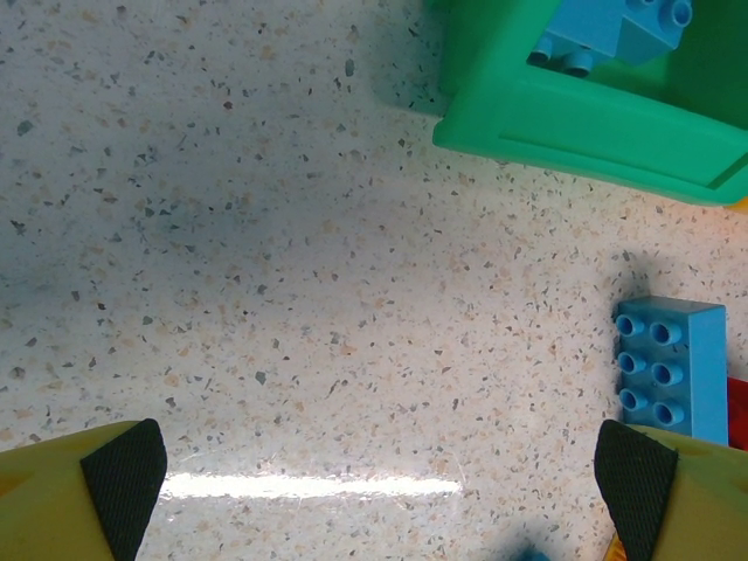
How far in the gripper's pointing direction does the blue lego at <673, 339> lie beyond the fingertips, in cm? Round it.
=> That'd be 7 centimetres.
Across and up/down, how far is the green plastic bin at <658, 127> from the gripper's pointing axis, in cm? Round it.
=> The gripper should go 8 centimetres to the right and 5 centimetres up.
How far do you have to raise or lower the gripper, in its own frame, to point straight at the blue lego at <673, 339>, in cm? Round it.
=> In the end effector's frame, the vertical correction needed to align with the blue lego at <673, 339> is 2 centimetres down.
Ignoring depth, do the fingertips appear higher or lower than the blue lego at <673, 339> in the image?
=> In the image, the fingertips appear lower than the blue lego at <673, 339>.
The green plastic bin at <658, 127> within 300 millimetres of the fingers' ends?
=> yep
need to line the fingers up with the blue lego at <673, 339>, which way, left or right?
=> The blue lego at <673, 339>? right.
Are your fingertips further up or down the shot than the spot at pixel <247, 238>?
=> In the shot, the fingertips appear further down.
